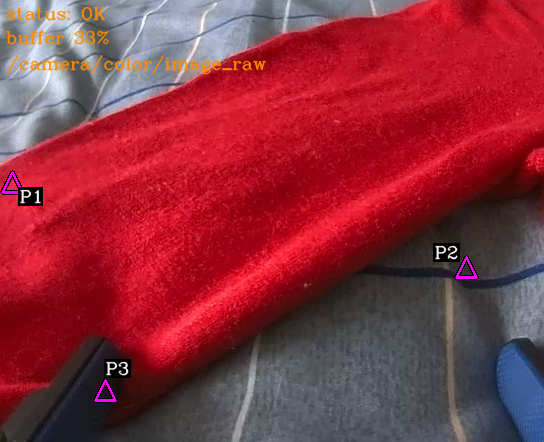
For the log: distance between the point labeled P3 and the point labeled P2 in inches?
The real-world distance between the point labeled P3 and the point labeled P2 is approximately 3.4 inches.
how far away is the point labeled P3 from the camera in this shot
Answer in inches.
The depth of the point labeled P3 is 3.4 inches.
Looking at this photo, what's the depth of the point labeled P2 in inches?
From the viewpoint of this photo, the point labeled P2 is 3.8 inches away.
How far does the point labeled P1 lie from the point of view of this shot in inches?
In this image, the depth of the point labeled P1 is roughly 5.3 inches.
